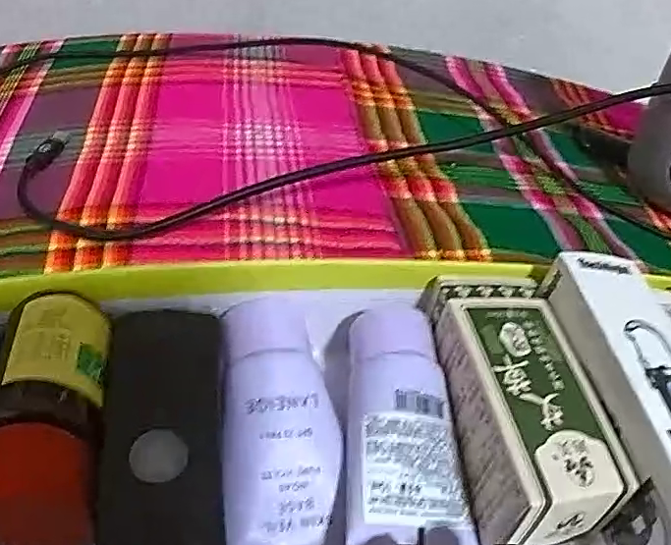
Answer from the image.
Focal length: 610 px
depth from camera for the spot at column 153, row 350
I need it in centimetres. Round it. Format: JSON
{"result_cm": 14}

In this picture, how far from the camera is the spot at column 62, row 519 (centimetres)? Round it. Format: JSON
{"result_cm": 11}

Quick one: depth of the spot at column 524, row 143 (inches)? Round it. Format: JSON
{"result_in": 12}

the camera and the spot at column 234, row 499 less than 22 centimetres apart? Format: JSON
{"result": true}

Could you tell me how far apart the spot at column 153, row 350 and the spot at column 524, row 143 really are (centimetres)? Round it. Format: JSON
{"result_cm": 23}

